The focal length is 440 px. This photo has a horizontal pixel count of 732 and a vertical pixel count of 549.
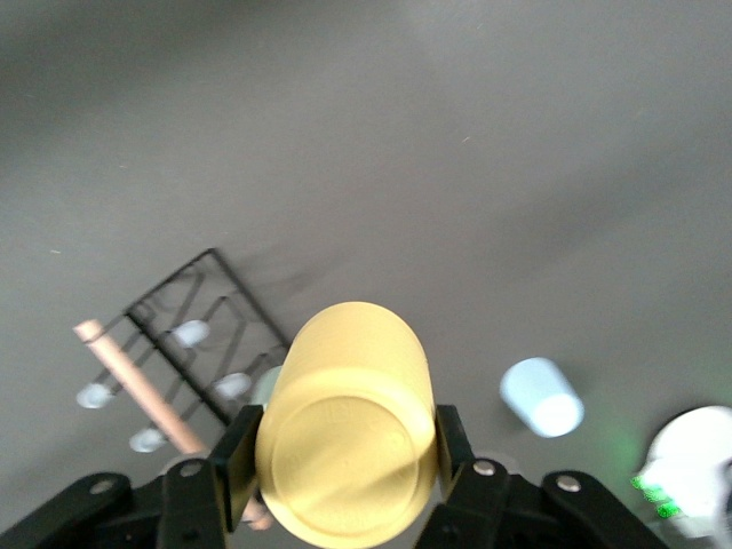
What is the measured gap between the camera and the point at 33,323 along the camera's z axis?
1.723 ft

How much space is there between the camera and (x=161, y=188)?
0.499m

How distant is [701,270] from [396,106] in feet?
1.520

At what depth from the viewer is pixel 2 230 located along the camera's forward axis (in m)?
0.496

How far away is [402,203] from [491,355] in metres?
0.238

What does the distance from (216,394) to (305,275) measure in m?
0.196

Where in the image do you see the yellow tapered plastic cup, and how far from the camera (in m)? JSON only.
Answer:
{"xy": [345, 437], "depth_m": 0.131}

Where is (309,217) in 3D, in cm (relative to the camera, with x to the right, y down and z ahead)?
(-7.0, -6.9, 52.3)

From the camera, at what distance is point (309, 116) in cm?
49.4

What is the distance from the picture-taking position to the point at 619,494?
2.217ft

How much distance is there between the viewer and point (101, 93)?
1.538 ft

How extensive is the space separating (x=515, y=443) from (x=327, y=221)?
41.4 cm

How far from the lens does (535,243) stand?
55.6cm

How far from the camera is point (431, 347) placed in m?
0.580

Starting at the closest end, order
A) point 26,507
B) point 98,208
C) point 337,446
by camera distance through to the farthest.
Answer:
point 337,446 < point 98,208 < point 26,507

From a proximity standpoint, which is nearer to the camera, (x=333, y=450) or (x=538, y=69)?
(x=333, y=450)

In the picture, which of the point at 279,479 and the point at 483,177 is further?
the point at 483,177

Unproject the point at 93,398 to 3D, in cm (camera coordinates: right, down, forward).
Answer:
(-24.5, 10.9, 39.0)
